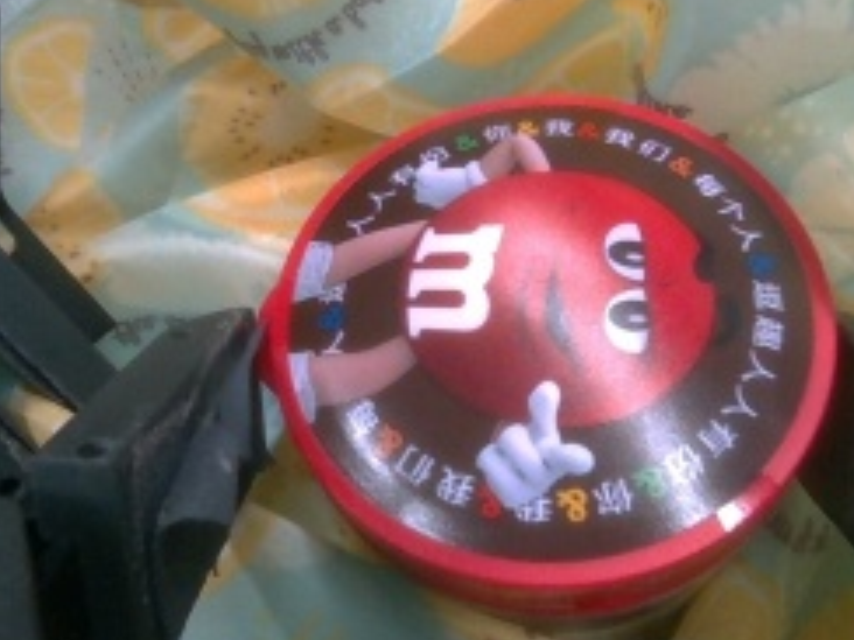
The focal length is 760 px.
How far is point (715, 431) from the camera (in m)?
0.070
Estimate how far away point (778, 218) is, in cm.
7.9
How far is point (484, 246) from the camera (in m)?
0.080
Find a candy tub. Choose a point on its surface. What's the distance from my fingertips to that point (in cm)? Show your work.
Where the fingertips would meet: pixel (517, 344), depth ~ 11.2 cm
Candy tub: pixel (551, 344), depth ~ 7.4 cm
Forward = object depth - fingertip depth = 7.4 - 11.2 = -3.8 cm
Right of the fingertips ~ 0.0 cm
Down from the fingertips ~ -0.2 cm
Total distance = sqrt(forward**2 + right**2 + down**2) = sqrt((-3.8)**2 + 0.0**2 + (-0.2)**2) = 3.8 cm
